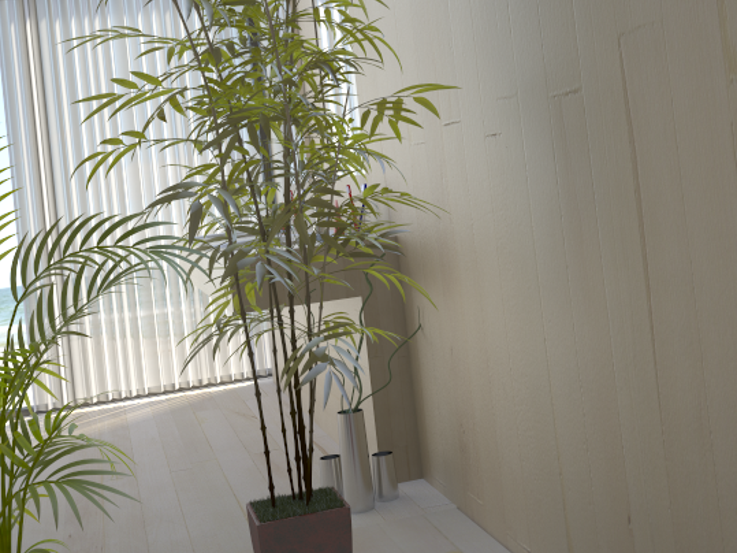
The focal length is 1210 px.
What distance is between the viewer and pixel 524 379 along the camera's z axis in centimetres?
284

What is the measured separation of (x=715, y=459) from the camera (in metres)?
1.95

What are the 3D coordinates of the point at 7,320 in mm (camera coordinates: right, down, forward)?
(-4538, 522, 16115)

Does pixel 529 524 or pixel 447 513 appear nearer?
pixel 529 524

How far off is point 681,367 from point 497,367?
1.03 m

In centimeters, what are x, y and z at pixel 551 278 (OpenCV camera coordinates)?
(39, 1, 257)

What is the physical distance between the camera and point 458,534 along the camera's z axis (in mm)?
3317

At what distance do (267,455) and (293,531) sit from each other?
17 centimetres

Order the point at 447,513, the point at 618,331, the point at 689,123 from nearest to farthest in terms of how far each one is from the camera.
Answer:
the point at 689,123 → the point at 618,331 → the point at 447,513

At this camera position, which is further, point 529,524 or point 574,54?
point 529,524

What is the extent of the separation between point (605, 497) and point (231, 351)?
407cm

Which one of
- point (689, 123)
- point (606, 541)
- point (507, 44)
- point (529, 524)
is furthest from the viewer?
point (529, 524)

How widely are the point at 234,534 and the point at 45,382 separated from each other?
2748mm

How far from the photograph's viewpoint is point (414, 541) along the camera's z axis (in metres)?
3.31

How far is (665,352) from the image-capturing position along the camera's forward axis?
208 cm

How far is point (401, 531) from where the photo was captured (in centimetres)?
342

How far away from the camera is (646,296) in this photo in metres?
2.12

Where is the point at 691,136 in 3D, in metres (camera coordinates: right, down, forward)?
(0.51, -0.22, 1.87)

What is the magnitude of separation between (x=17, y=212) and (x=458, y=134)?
11.6 feet

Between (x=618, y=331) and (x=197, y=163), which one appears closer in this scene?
(x=618, y=331)

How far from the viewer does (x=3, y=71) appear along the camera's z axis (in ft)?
19.7

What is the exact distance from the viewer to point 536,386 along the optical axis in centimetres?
276

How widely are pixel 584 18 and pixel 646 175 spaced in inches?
14.0
